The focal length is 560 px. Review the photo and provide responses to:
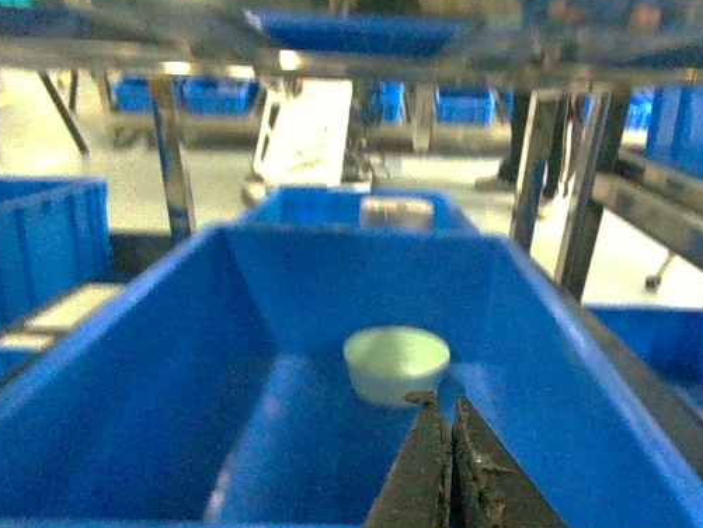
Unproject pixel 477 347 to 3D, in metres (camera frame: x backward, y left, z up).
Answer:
(-0.681, -0.156, -0.103)

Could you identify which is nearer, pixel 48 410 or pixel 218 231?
pixel 48 410

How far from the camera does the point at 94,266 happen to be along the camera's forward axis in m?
1.07

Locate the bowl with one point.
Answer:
(396, 364)

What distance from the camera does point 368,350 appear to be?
0.67m

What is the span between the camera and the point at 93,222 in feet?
3.51

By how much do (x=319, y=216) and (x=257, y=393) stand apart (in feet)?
1.71

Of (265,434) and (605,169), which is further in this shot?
(605,169)

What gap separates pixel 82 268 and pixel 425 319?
668 mm

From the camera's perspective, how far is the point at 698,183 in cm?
73.8

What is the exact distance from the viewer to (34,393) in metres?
0.31

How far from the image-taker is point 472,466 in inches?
3.03

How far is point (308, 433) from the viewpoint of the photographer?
566mm

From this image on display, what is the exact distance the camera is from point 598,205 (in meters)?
1.00

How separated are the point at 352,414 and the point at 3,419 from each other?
1.186 ft

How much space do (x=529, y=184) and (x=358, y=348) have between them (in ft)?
1.78

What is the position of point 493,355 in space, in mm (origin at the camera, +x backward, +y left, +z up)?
(-628, -162, -105)

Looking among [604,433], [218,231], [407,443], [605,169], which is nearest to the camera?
[407,443]
